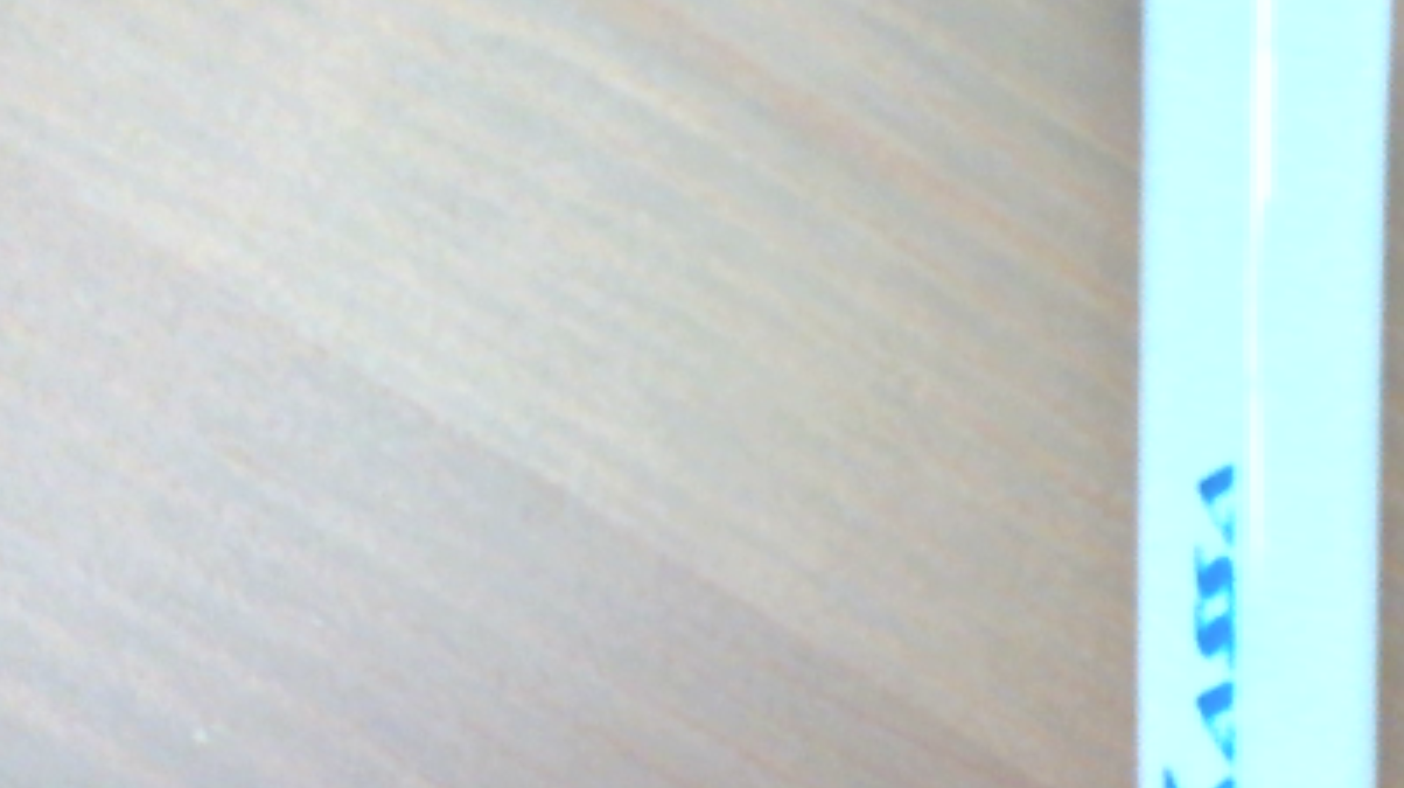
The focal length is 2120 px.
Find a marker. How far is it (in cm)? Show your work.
Pixel: (1265, 351)
Edges: (1140, 524), (1378, 526)
Size in pixels = sqrt((1378 - 1140)^2 + (526 - 524)^2) = 238 px
Actual size ≈ 1.5 cm
Depth = focal length * actual size / size in pixels = 2120 * 1.5 / 238 = 13.4 cm
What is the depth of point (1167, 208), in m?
0.137
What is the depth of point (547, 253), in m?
0.149
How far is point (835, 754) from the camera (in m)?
0.151
